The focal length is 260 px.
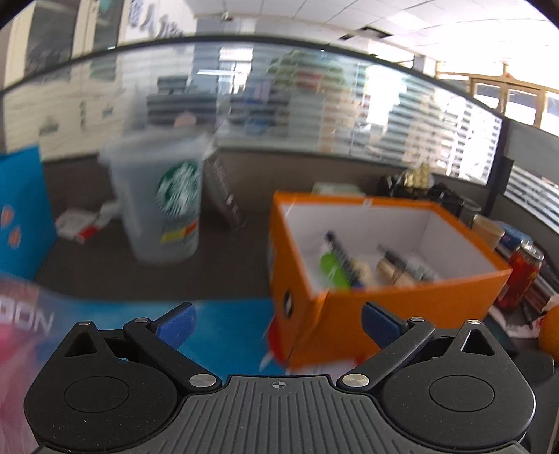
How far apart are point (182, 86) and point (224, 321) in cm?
40.7

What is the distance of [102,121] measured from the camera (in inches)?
15.55

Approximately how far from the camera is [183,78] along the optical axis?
1.263 ft

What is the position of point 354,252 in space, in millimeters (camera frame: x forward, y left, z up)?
(426, -124, -19)

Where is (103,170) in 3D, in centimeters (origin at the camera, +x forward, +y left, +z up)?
(44.4, 37.3, 14.9)

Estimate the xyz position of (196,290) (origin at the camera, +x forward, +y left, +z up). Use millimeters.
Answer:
(326, 111, -64)

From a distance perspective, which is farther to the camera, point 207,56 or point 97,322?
point 207,56

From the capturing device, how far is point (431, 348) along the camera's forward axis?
79mm

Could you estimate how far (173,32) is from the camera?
2.431 m

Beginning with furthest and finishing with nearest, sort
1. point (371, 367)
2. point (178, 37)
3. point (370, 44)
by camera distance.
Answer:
point (370, 44) → point (178, 37) → point (371, 367)

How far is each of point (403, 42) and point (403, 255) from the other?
538.8 centimetres

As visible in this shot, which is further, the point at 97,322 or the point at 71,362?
the point at 97,322

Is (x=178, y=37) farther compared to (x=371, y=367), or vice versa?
(x=178, y=37)

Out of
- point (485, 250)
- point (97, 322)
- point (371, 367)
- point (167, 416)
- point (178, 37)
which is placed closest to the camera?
point (167, 416)

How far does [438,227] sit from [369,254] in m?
0.136

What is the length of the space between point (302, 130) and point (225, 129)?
145 millimetres

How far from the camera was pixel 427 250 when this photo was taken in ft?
1.394

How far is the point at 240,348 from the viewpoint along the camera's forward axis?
0.846 ft

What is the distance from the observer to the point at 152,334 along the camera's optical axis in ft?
0.266

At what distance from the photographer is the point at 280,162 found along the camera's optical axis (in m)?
0.487

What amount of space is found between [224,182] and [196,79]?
21.1 cm

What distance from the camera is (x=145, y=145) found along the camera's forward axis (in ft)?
0.909

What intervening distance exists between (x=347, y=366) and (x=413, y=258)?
0.815 feet
